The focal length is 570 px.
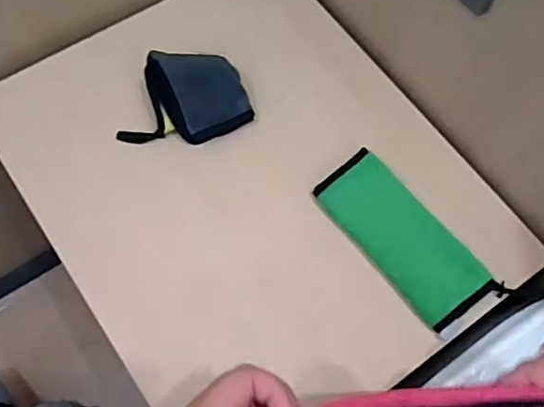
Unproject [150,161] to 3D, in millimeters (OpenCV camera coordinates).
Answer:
(-126, -43, 599)

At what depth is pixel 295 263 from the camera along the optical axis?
0.578 metres

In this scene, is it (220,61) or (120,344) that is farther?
(220,61)

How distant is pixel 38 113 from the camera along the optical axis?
0.597m

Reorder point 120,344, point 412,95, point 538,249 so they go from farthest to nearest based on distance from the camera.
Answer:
point 412,95 > point 538,249 > point 120,344

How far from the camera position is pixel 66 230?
56.1 centimetres

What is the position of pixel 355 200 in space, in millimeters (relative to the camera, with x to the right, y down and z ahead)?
(80, -3, 550)

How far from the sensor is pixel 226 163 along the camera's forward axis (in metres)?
0.611

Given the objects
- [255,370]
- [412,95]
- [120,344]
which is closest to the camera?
[255,370]

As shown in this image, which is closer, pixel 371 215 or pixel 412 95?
pixel 371 215

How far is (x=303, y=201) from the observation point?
1.963 feet

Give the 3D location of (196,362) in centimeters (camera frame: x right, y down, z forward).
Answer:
(-6.9, 14.7, 52.9)

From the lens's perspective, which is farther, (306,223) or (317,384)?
(306,223)

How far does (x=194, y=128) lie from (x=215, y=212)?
0.089m

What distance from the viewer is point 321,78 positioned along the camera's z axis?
0.653m

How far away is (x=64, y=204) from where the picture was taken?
56.5 cm

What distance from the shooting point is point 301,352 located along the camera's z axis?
0.535 metres

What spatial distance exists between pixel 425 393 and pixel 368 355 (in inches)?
7.32

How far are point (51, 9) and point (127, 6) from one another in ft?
0.296

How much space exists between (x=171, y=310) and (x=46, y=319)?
57.2cm

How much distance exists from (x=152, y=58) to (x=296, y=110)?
162 mm

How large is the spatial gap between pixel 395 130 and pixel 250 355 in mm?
285

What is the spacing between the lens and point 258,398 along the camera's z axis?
35.7cm
